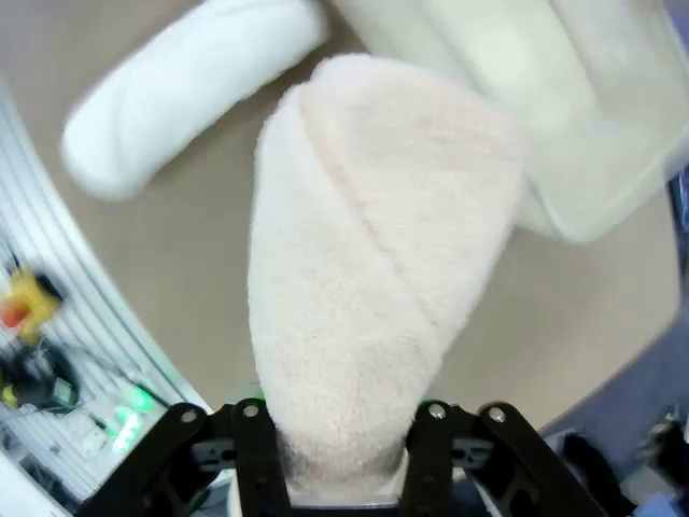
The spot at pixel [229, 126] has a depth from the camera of 0.300 m.
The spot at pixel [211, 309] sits 0.341 m from the camera.
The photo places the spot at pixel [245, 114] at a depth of 0.298 m.
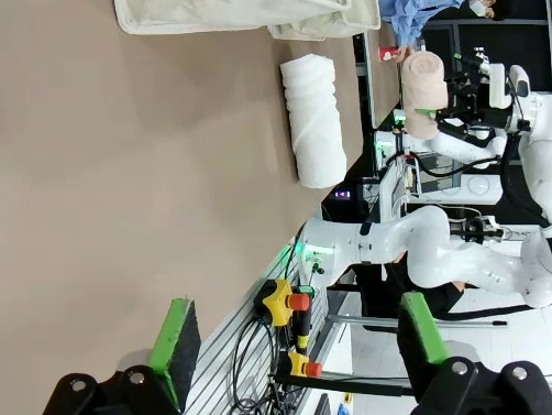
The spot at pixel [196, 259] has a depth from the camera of 0.405 m.
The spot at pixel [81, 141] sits 0.269 m from the camera.
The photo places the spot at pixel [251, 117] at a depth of 0.513 m.
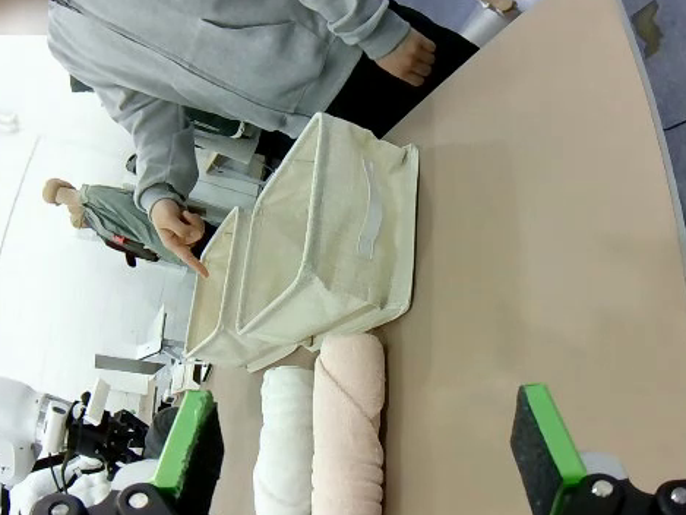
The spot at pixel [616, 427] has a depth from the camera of 0.305 m.
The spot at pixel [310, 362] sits 0.776 m from the camera.
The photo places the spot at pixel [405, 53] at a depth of 0.637 m.
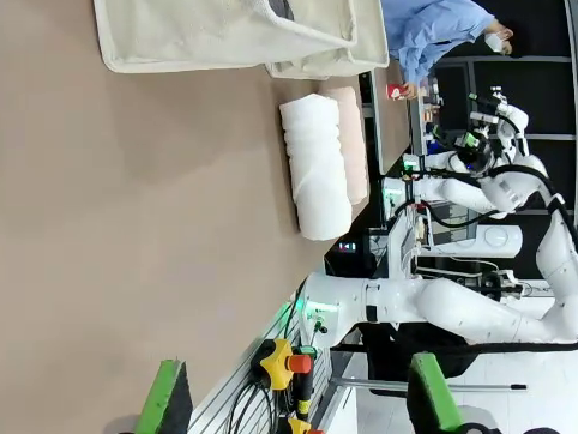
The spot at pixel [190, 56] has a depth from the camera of 0.318 m.
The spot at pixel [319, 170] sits 0.604 m from the camera.
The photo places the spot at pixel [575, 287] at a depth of 0.876 m.
